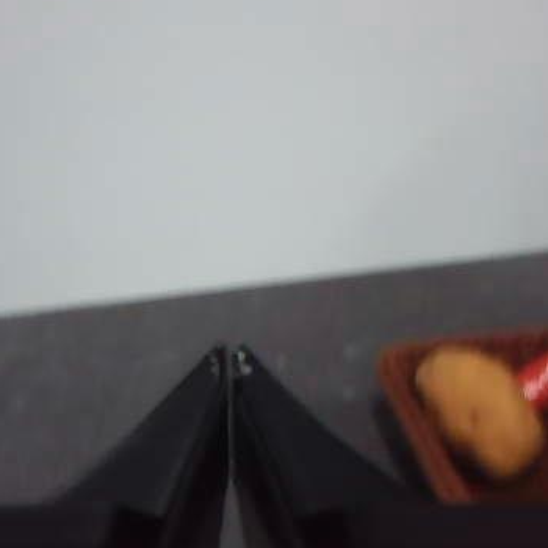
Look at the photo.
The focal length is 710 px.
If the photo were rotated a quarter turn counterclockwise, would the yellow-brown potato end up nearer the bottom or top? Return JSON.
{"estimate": "top"}

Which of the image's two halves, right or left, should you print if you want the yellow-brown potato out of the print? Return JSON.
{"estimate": "left"}

